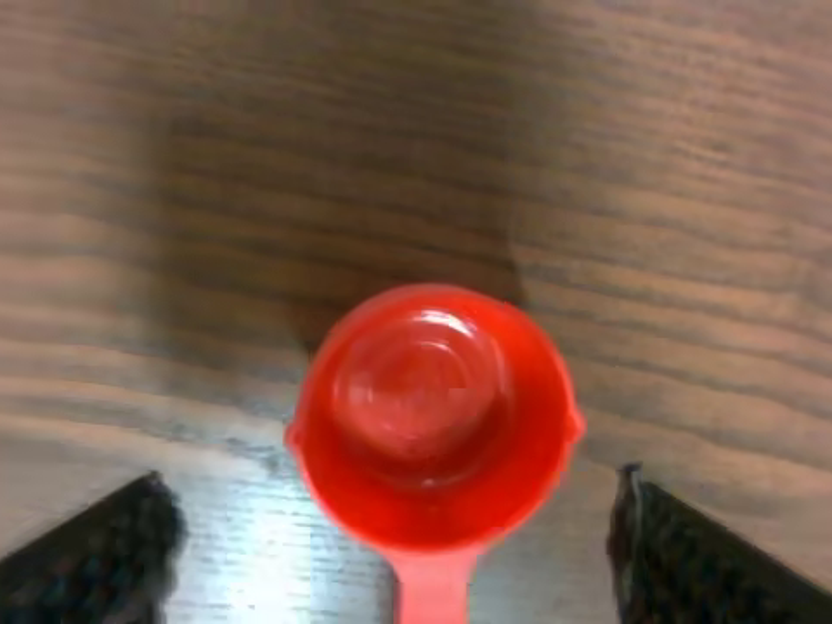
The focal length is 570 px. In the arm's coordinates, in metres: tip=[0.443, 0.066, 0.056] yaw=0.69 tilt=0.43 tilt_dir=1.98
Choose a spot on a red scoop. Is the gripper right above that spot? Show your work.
Red scoop: at (434, 434)
Where the gripper would land: (369, 432)
Offset right in the image ≈ 0.017 m
Offset up in the image ≈ -0.001 m
Image right, in the arm's axes = (cos(yaw), sin(yaw)) = (cos(0.69), sin(0.69)) = (0.771, 0.637)
Image up, in the arm's axes = (-sin(yaw), cos(yaw)) = (-0.637, 0.771)
Move = offset right · image right + offset up · image up = 0.017 · (0.771, 0.637) + (-0.001) · (-0.637, 0.771) = (0.014, 0.010) m
Goal = tip + move = (0.443, 0.066) + (0.014, 0.010) = (0.457, 0.076) m
Distance to move = √(0.014² + 0.010²) = 0.017 m
Lined up (within 0.02 m)? 0.017 < 0.02, so yes
